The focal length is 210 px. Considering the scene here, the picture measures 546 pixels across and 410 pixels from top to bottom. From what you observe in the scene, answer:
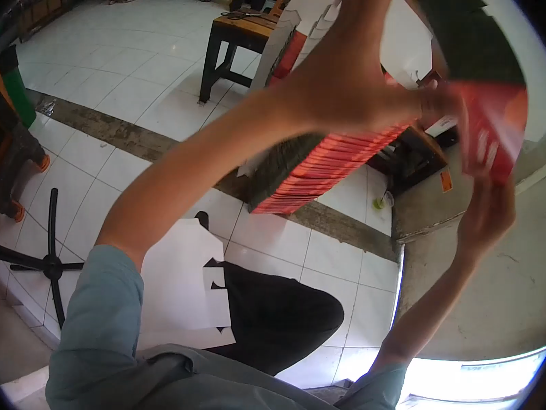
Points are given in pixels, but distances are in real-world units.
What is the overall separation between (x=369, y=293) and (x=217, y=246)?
2.443 ft

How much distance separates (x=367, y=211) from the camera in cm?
99.8

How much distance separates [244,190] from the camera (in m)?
0.769

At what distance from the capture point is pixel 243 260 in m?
0.686

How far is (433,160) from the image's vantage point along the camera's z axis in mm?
759

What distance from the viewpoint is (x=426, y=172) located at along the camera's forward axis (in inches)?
34.06

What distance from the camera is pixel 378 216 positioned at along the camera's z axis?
3.369 feet

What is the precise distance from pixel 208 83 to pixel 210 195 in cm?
52.4

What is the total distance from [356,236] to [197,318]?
2.505ft

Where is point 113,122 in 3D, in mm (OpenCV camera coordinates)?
(-706, -368, 674)

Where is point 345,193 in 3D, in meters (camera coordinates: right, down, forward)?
(0.351, -0.057, 0.973)

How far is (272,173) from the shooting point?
0.550 meters

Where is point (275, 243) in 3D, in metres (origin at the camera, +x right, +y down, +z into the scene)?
(0.011, 0.141, 0.761)

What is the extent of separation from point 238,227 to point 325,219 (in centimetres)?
38.1

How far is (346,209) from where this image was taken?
0.950 m

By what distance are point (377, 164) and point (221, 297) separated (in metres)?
1.106

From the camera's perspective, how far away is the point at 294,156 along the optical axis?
0.438 metres

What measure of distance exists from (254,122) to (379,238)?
1043 mm
